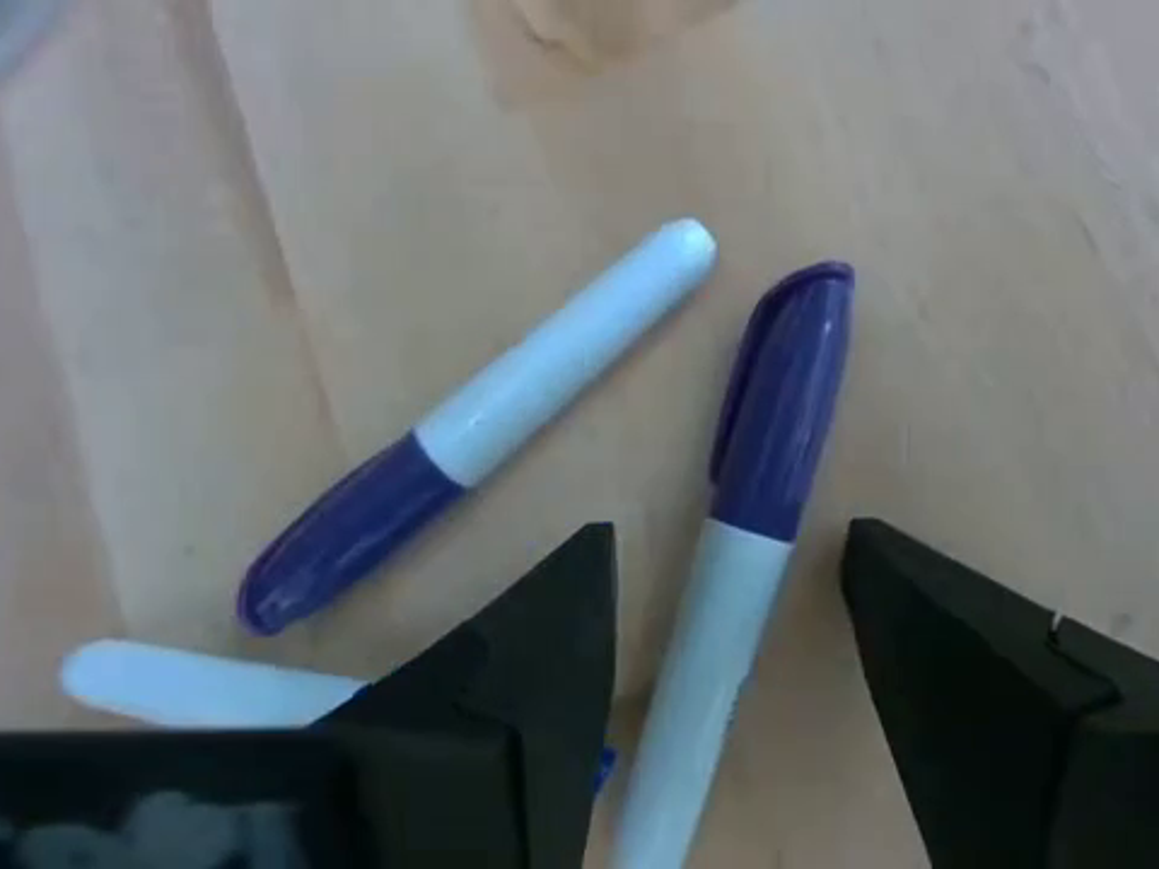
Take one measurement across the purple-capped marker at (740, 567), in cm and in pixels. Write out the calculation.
Actual size ≈ 1.1 cm
Opposite edges: (697, 557), (781, 578)
Apparent size = √((781 - 697)² + (578 - 557)²) = 87 px
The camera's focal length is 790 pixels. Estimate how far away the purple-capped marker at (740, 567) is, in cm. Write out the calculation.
Distance = focal length × actual size / apparent size = 790 × 1.1 / 87 = 10.0 cm
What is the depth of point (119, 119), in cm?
13.2
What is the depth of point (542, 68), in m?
0.119
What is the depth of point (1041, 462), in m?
0.101
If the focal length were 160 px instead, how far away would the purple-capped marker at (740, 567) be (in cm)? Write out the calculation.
Distance = focal length × actual size / apparent size = 160 × 1.1 / 87 = 2.0 cm
